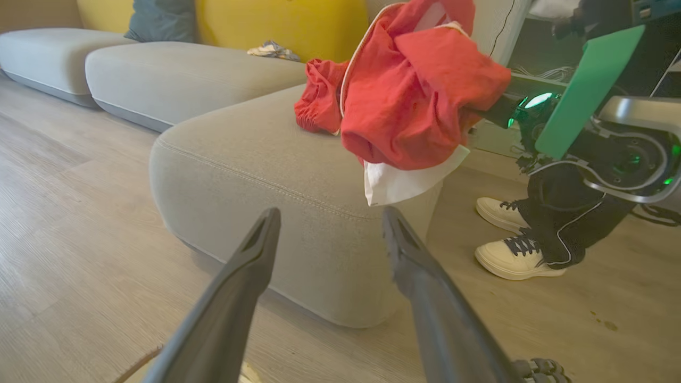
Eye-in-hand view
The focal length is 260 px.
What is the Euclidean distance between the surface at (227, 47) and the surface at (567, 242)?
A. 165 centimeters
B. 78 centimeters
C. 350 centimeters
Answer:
A
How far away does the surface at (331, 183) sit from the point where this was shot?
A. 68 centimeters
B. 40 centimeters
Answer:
B
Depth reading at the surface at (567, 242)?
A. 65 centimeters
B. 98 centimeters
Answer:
A
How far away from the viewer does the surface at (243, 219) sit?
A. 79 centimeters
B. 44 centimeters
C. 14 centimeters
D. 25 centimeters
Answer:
B
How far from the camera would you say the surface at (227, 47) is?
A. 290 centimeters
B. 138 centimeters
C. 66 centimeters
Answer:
B
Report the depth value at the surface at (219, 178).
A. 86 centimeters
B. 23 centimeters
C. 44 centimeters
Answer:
C
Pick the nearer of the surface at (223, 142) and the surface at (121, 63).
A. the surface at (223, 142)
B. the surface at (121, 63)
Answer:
A
